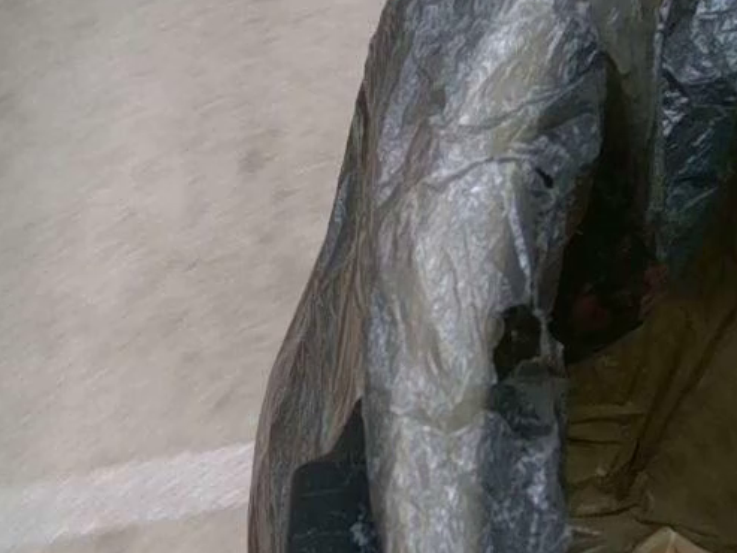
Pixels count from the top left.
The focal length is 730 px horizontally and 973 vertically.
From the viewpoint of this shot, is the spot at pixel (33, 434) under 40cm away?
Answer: No.
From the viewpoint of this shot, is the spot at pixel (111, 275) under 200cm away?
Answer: Yes.
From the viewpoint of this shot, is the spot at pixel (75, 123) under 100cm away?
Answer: Yes.
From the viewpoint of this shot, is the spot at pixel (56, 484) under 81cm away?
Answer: Yes.
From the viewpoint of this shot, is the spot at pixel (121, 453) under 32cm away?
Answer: No.
